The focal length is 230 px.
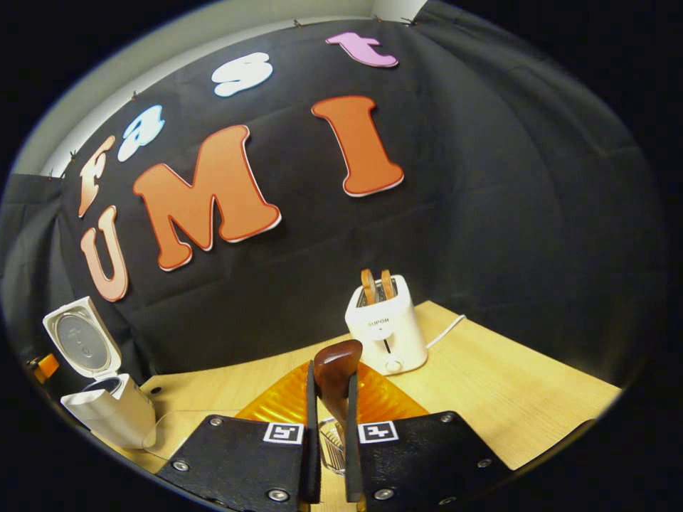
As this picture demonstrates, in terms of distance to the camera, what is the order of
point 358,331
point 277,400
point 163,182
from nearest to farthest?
point 277,400, point 358,331, point 163,182

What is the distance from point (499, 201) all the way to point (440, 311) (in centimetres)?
35.4

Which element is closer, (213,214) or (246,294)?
(213,214)

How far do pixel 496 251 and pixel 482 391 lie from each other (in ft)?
1.28

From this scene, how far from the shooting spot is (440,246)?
0.57 metres

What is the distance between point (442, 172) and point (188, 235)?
657 mm

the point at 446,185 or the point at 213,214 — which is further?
the point at 446,185

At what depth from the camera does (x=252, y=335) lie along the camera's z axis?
537mm

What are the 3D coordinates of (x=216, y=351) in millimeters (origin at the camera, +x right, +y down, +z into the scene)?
(-354, 310, 527)

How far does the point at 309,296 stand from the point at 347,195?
283 millimetres

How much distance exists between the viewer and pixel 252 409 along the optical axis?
0.244ft

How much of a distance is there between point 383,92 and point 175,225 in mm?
657

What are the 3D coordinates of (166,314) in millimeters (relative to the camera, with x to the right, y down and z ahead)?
(-487, 184, 478)

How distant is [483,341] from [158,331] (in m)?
0.84

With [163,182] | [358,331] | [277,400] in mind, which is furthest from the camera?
[163,182]

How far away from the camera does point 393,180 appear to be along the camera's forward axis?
0.50 meters

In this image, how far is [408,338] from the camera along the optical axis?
1.138 ft

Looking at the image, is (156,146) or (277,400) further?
(156,146)

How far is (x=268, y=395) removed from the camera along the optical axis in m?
0.09

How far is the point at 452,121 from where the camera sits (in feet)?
1.51

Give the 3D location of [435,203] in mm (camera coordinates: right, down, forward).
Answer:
(239, -153, 533)

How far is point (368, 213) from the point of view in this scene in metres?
0.51

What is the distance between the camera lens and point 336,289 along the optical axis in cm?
54.5
